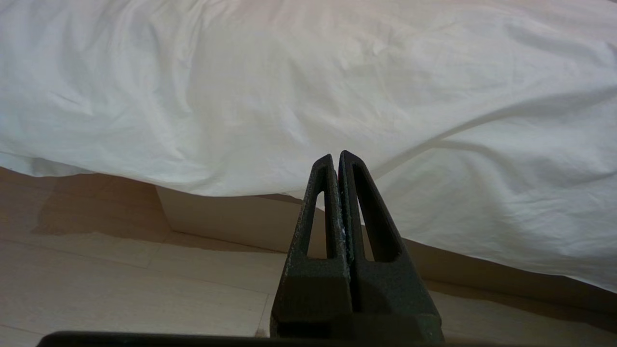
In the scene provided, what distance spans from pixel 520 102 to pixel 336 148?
26.5 cm

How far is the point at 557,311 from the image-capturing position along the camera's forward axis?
833 millimetres

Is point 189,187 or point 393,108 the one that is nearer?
point 393,108

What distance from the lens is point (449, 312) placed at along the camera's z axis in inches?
32.12

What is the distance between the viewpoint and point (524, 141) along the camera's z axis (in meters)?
0.442

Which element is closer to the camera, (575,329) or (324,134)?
(324,134)

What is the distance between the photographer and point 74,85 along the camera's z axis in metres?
0.476

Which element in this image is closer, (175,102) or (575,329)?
(175,102)

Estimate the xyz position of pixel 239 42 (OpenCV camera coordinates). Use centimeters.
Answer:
(-10.8, -21.0, 49.1)

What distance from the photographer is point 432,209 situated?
20.36 inches

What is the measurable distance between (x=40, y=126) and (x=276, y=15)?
0.402 metres

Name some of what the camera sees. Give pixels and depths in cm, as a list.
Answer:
- pale wood floor [96,289]: 81.3 cm

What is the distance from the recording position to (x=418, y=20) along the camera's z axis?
520 millimetres

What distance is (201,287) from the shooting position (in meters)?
0.827

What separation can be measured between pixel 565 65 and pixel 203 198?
0.765 meters

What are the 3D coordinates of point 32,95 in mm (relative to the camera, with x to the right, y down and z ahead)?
(-404, -120, 459)

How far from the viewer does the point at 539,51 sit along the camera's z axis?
468 millimetres

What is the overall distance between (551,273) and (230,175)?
23.21 inches
